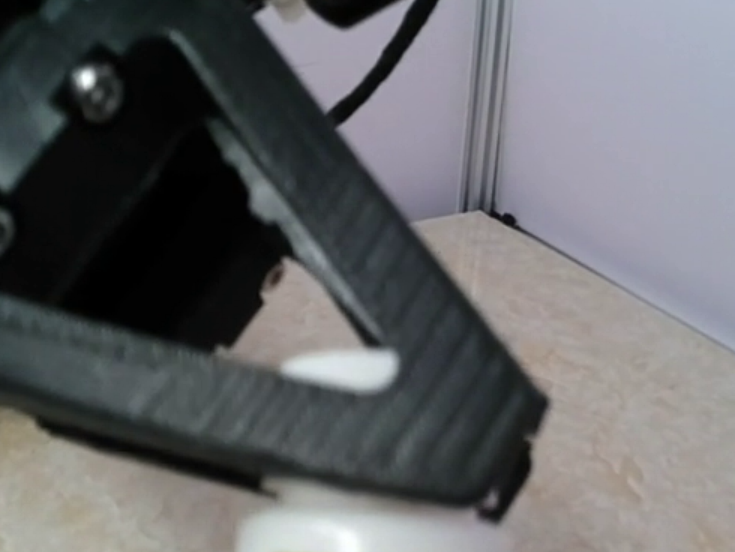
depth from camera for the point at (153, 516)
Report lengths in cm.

43.1 centimetres.

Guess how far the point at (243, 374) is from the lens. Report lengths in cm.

7.6 centimetres.

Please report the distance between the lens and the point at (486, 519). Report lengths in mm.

76 millimetres.

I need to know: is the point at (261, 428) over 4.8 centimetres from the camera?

Yes.

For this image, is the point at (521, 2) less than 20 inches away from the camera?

No.

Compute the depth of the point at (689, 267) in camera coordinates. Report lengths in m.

0.701 metres.

